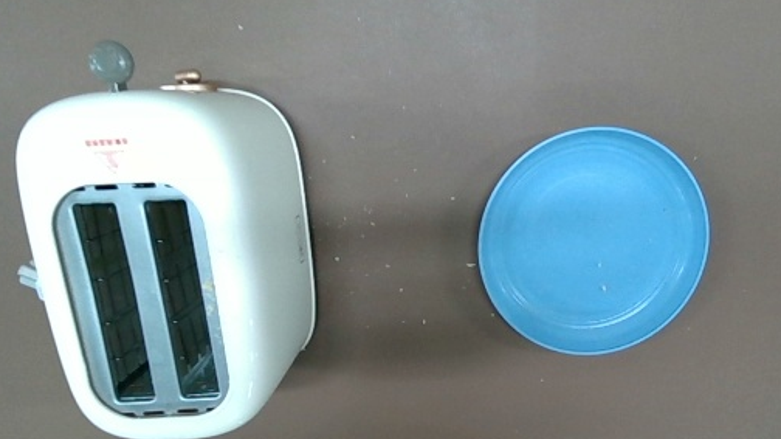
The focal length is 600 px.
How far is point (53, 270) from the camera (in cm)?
35.7
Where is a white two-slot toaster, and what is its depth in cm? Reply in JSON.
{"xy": [163, 262], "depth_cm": 37.2}
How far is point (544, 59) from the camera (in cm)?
48.9
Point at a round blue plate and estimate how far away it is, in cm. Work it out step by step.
Pixel: (594, 238)
Edge pixels: (478, 241), (710, 241)
Size in the image = 710 - 478 = 232 px
Physical size: about 19.9 cm
Distance = focal length * physical size / size in the image = 600 * 19.9 / 232 = 51.5 cm
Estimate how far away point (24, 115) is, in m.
0.482
